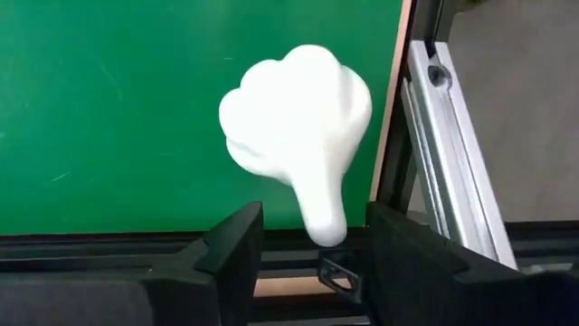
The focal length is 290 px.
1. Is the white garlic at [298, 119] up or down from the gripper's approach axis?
up
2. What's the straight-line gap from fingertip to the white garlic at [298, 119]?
roughly 4 centimetres
